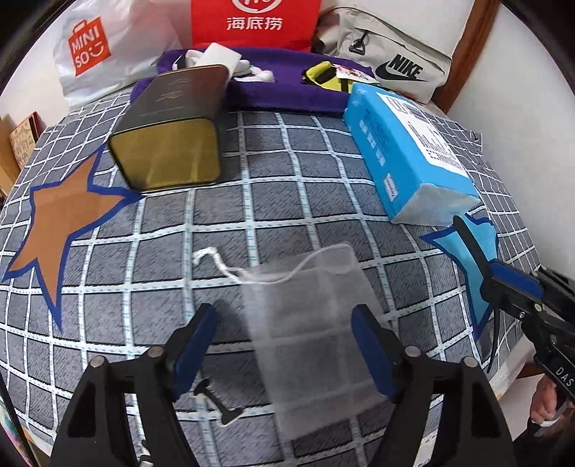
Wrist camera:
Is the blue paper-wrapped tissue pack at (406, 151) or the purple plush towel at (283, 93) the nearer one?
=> The blue paper-wrapped tissue pack
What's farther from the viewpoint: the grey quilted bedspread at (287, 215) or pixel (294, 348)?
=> The grey quilted bedspread at (287, 215)
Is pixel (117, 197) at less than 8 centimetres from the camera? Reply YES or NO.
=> NO
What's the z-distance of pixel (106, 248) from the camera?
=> Approximately 12.2 centimetres
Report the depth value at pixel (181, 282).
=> Approximately 12.2 centimetres
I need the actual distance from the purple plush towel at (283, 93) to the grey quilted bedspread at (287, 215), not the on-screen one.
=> Approximately 14.9 centimetres
